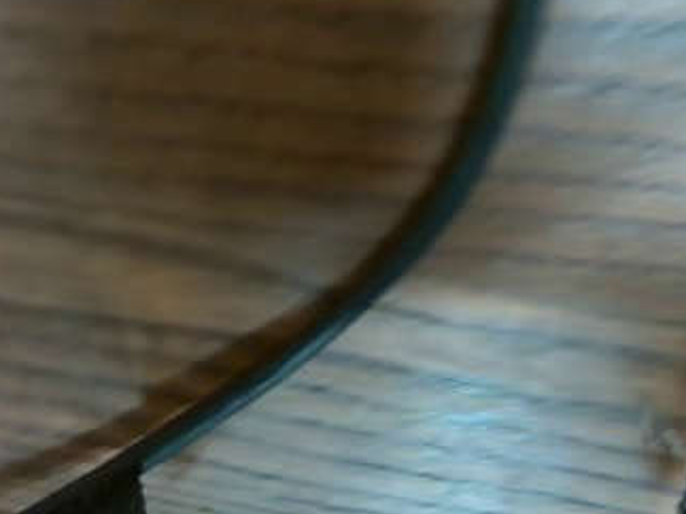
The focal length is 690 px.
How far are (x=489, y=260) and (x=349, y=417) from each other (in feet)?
0.103

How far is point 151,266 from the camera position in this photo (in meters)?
0.093

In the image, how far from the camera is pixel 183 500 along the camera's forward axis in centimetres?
11.0

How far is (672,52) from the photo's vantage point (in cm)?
7.4

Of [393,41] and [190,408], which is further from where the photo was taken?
[190,408]

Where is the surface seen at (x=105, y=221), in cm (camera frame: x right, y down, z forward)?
(-3.0, -0.4, 9.1)

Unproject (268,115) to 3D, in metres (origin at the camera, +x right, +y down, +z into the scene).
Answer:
(-0.008, -0.017, 0.083)

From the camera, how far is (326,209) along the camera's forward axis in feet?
0.285

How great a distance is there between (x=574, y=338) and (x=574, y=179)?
23mm

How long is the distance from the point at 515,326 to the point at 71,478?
7.2cm

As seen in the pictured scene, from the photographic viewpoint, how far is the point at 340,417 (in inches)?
3.94

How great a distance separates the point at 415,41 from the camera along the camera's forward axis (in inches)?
3.04

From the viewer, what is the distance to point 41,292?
0.097 m

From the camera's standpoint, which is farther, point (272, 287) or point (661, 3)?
point (272, 287)

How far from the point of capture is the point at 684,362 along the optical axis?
0.090 metres

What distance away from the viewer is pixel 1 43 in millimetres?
84

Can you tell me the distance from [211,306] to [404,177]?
0.032 metres

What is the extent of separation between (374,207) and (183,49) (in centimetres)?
2.8

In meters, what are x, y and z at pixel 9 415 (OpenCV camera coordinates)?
(-0.048, 0.023, 0.106)

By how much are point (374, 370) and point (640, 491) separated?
45 mm
